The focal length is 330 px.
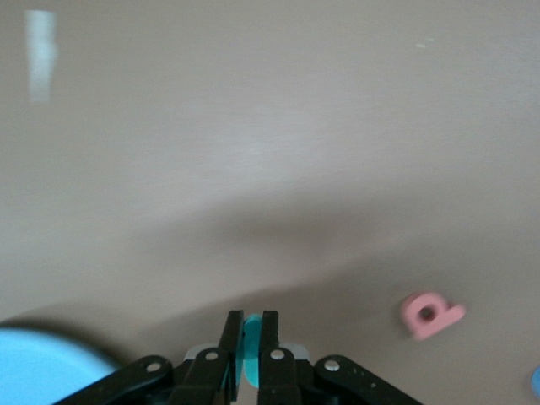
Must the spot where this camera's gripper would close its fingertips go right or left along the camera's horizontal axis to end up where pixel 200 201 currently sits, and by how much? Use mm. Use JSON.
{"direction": "left", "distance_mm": 34}

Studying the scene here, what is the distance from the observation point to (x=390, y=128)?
198 mm

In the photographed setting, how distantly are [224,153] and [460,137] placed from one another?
14.4 centimetres

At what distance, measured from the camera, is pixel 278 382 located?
0.314 feet

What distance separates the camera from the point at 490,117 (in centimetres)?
19.7

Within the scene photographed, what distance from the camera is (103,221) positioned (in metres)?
0.202

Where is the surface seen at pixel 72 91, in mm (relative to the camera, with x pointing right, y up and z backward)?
(-123, 70, -199)

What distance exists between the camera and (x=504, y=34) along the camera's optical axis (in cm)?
19.5

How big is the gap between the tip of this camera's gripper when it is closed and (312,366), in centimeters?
5.3

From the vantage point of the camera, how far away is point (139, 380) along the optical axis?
10.2 centimetres

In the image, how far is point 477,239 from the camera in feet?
0.660

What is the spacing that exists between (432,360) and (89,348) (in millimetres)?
218

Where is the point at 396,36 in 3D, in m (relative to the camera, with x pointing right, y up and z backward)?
(0.075, 0.102, -0.195)

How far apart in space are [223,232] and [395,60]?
14.8 cm

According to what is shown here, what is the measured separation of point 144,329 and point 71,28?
0.625ft

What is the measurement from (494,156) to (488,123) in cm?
2.0

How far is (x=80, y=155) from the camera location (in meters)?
0.201

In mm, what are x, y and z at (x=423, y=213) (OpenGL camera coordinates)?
(93, -5, -201)

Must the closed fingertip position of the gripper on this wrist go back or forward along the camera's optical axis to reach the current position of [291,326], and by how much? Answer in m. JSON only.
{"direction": "forward", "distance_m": 0.041}

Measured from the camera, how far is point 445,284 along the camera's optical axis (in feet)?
0.665

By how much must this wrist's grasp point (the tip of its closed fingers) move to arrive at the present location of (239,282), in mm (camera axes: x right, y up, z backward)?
(-10, 15, -39)

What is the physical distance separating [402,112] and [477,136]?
0.157 ft
